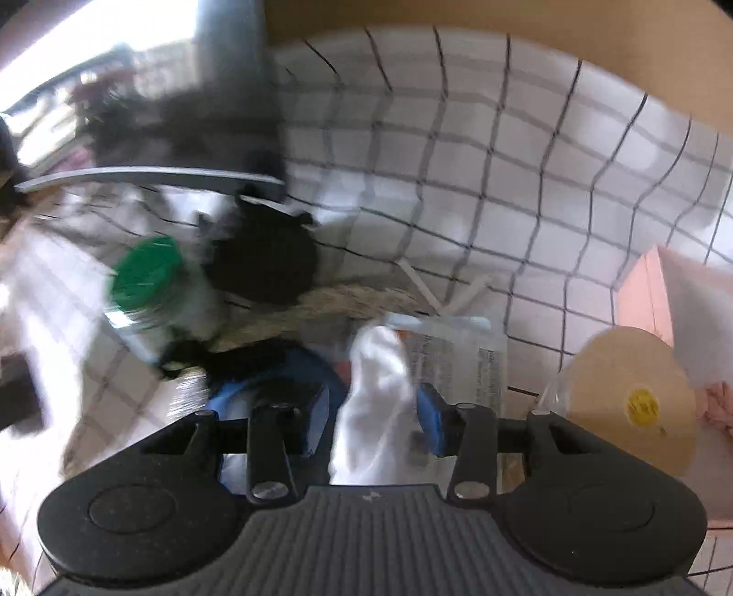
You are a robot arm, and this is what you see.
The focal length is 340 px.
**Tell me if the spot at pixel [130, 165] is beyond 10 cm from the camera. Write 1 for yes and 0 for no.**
1

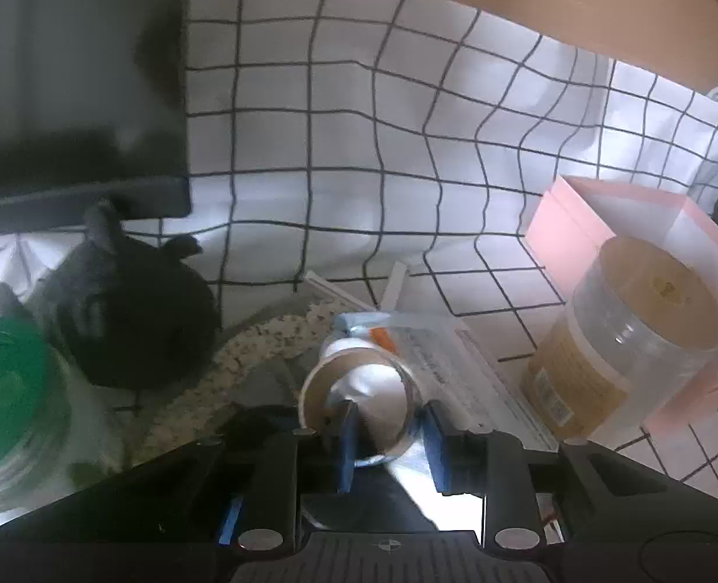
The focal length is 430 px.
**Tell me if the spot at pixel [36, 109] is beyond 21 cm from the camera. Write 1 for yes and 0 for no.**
0

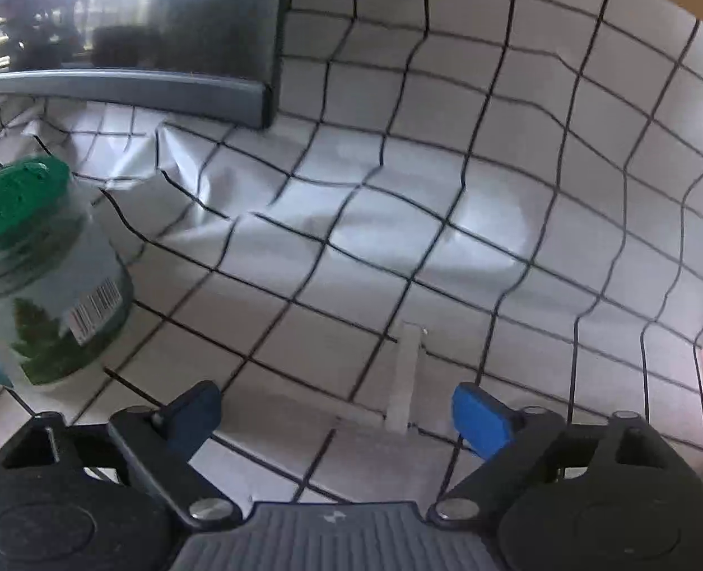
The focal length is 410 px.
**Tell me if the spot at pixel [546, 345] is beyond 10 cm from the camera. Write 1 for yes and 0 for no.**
1

